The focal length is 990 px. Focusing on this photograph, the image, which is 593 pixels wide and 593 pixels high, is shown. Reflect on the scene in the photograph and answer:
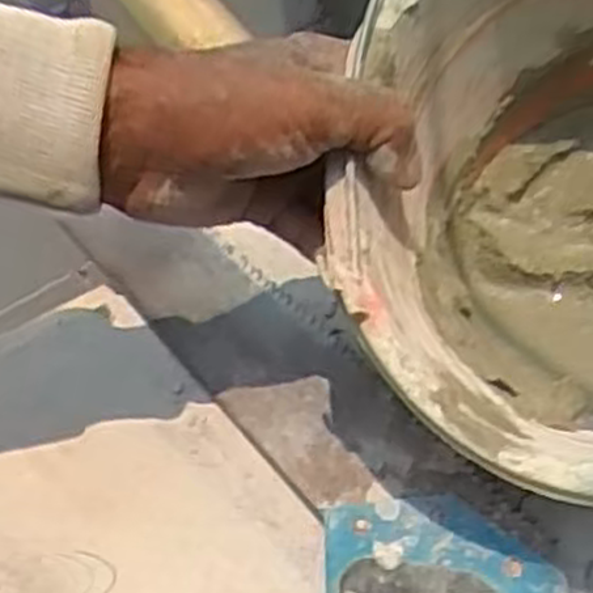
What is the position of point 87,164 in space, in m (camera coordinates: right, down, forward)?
(-0.070, -0.044, 0.359)

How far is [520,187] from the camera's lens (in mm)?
517

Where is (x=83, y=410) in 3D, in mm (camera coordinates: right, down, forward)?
(-112, 62, 544)

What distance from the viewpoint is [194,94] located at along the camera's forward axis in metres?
0.35

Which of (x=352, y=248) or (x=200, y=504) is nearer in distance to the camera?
(x=352, y=248)

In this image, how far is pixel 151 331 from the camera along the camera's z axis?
0.57 meters

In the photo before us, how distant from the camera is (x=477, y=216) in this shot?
1.692ft

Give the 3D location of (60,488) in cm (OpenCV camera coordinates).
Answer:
(-12.1, 10.1, 52.7)

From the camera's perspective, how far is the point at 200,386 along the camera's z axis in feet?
1.77

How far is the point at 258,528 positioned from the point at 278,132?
220mm

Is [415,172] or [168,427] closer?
[415,172]

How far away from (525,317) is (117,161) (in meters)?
0.23

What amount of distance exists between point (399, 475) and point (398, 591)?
6.6 cm

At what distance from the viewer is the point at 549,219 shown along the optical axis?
51.8 cm

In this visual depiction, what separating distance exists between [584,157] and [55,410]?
0.31 meters

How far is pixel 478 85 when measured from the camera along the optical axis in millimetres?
473

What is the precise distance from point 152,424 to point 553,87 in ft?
0.89

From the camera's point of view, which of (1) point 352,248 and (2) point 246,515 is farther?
(2) point 246,515

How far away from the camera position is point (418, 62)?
1.388 ft

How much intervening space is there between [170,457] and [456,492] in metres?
0.16

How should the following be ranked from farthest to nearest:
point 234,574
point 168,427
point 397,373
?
point 168,427 → point 234,574 → point 397,373

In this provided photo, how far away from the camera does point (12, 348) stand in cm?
58.0

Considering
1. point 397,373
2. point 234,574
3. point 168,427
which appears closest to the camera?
point 397,373
